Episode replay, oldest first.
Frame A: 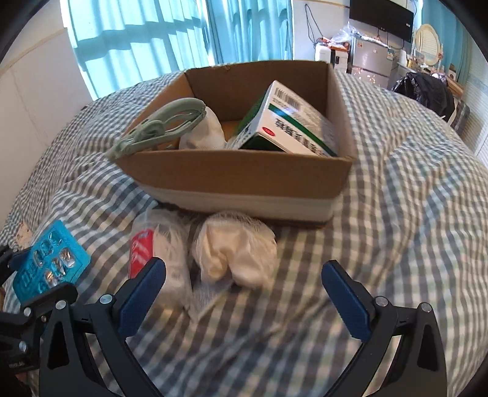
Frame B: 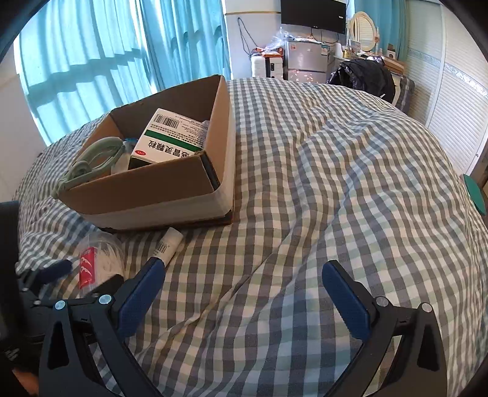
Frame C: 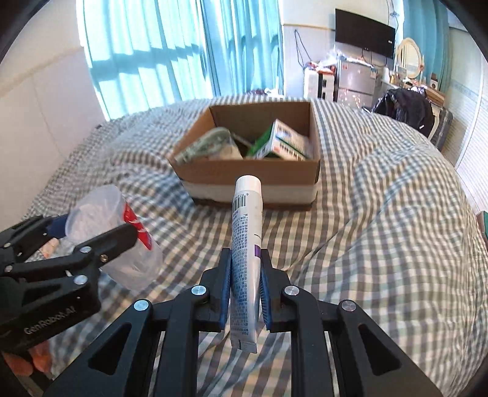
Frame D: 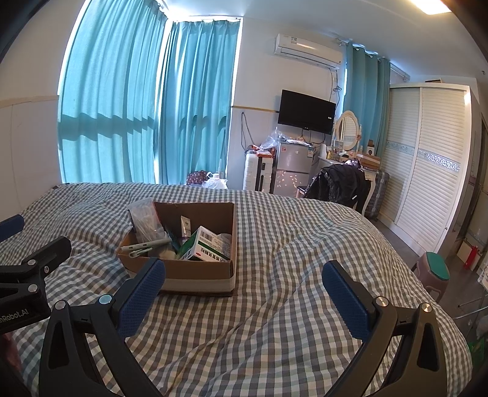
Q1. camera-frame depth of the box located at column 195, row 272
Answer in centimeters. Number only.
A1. 29.0

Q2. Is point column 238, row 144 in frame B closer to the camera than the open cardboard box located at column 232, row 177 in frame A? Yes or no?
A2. No

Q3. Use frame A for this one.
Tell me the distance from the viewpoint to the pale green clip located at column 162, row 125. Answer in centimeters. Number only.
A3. 15.5

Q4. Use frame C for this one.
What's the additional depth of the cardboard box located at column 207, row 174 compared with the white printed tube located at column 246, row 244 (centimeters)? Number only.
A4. 16.2

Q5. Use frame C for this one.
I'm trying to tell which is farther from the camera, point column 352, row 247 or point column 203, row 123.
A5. point column 203, row 123

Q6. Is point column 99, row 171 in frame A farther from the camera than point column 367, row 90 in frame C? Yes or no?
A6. No

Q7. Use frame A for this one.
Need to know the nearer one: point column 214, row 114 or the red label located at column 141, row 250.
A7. red label located at column 141, row 250

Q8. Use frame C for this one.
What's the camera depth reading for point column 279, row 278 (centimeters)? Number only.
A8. 8.4

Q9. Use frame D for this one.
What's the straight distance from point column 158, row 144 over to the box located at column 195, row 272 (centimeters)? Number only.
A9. 225.8

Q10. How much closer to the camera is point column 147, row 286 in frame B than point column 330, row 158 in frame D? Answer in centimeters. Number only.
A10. 198.6

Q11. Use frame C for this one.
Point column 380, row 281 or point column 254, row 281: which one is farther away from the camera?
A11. point column 380, row 281

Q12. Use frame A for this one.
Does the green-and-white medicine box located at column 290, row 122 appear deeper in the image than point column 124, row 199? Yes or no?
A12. No

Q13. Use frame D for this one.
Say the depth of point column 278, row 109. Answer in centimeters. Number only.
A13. 207.8

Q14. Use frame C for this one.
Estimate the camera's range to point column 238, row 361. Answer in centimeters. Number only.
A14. 13.6

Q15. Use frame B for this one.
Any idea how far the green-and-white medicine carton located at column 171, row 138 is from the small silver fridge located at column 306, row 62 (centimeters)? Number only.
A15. 181.1

